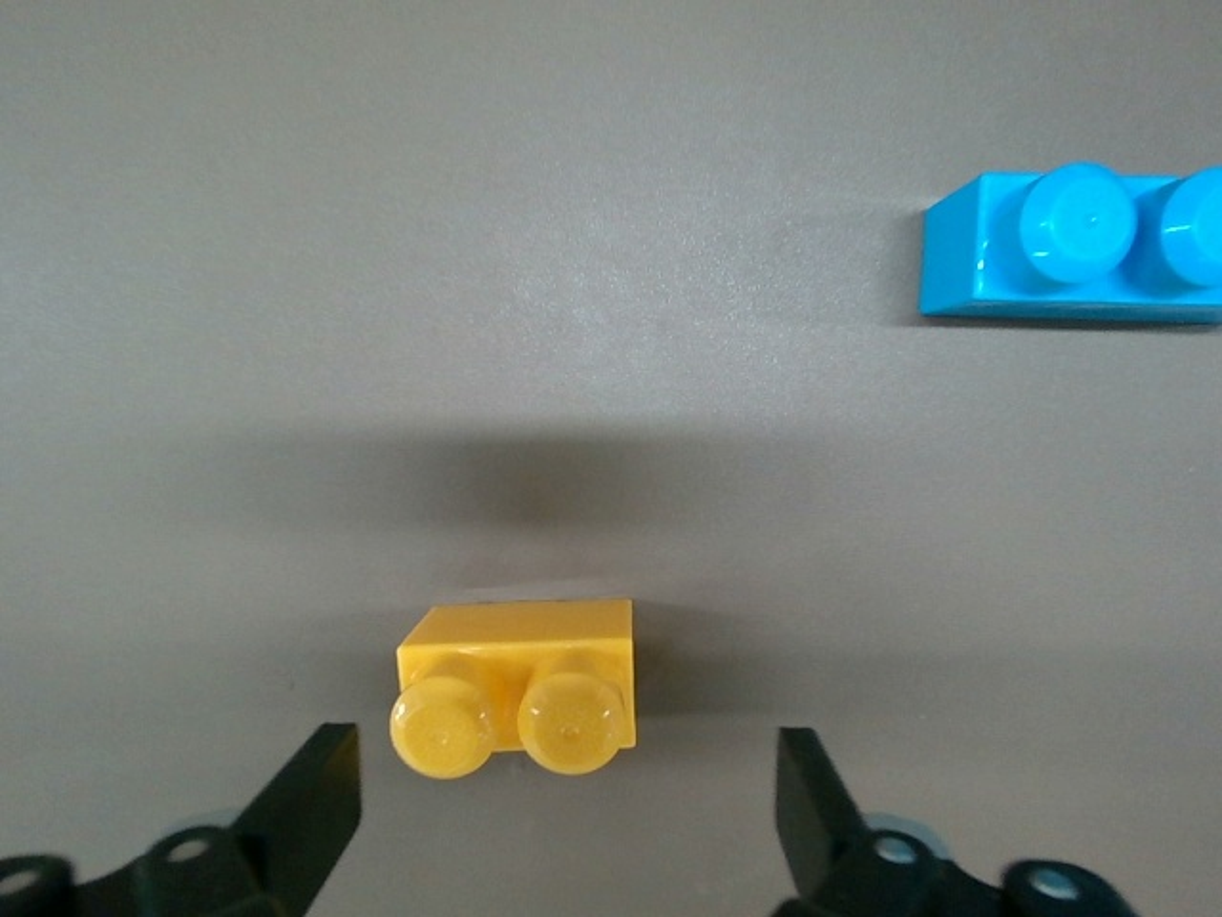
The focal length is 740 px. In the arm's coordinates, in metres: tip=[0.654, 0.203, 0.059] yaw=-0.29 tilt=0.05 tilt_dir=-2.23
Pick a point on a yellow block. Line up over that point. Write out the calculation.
Yellow block: at (516, 660)
Going straight down, the gripper lands at: (576, 708)
Offset right in the picture ≈ -0.017 m
Offset up in the picture ≈ 0.007 m
Picture right, in the arm's axes = (cos(yaw), sin(yaw)) = (cos(-0.29), sin(-0.29)) = (0.958, -0.286)
Picture up, in the arm's axes = (-sin(yaw), cos(yaw)) = (0.286, 0.958)
Move = offset right × picture right + offset up × picture up = -0.017 × (0.958, -0.286) + 0.007 × (0.286, 0.958) = (-0.014, 0.012) m
Goal = tip + move = (0.654, 0.203) + (-0.014, 0.012) = (0.640, 0.215) m
Distance to move = √((-0.014)² + 0.012²) = 0.018 m
Already lined up (within 0.02 m)? 0.018 < 0.02, so yes
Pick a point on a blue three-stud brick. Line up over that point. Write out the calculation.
Blue three-stud brick: at (1070, 237)
Going straight down, the gripper lands at: (576, 708)
Offset right in the picture ≈ 0.113 m
Offset up in the picture ≈ 0.110 m
Picture right, in the arm's axes = (cos(yaw), sin(yaw)) = (cos(-0.29), sin(-0.29)) = (0.958, -0.286)
Picture up, in the arm's axes = (-sin(yaw), cos(yaw)) = (0.286, 0.958)
Move = offset right × picture right + offset up × picture up = 0.113 × (0.958, -0.286) + 0.110 × (0.286, 0.958) = (0.140, 0.073) m
Goal = tip + move = (0.654, 0.203) + (0.140, 0.073) = (0.794, 0.276) m
Distance to move = √(0.140² + 0.073²) = 0.158 m
Already lined up (within 0.02 m)? 0.158 ≥ 0.02, so no
